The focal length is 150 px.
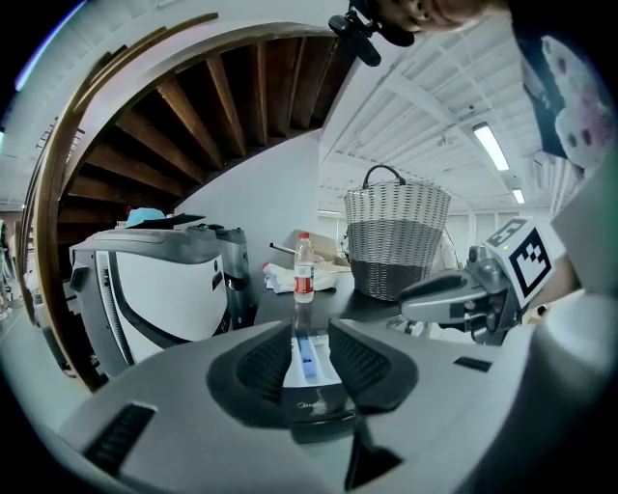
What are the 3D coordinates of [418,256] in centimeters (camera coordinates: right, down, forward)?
(38.0, 3.1, 43.4)

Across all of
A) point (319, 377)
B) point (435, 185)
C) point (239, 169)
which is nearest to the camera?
point (319, 377)

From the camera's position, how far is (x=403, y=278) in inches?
17.61

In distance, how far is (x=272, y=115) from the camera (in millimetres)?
1112

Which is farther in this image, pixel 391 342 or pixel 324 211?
pixel 324 211

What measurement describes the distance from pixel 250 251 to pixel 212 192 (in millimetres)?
818

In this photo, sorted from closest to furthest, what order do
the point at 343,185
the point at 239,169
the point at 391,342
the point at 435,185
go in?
the point at 391,342
the point at 435,185
the point at 239,169
the point at 343,185

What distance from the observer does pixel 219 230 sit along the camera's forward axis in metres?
1.05

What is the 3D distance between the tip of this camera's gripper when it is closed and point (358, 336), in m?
0.04

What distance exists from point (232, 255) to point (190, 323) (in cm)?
77.3

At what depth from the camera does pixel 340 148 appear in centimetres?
219.7

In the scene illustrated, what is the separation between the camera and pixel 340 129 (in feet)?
4.72

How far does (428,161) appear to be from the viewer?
202.8 centimetres

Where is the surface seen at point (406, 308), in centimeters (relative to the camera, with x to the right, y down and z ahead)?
(11.9, 7.5, 15.2)

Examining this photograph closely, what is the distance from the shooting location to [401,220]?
0.42 metres

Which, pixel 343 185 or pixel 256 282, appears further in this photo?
pixel 343 185

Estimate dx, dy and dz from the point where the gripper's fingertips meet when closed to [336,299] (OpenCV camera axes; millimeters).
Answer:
(89, 133, 383)

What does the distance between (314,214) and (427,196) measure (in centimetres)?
146.4

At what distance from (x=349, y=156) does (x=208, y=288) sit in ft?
9.55

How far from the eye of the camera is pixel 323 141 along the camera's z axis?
168.8 centimetres

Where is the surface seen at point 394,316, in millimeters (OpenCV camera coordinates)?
(248, 203, 363)

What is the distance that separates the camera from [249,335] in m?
0.08

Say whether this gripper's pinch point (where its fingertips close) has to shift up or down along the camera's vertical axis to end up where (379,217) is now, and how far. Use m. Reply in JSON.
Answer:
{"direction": "up", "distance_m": 0.154}

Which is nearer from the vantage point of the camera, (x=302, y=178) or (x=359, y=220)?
(x=359, y=220)

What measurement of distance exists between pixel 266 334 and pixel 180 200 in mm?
2016

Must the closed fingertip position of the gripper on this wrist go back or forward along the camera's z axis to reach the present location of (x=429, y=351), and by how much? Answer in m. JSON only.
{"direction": "back", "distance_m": 0.062}

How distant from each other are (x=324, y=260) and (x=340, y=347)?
61.91 inches
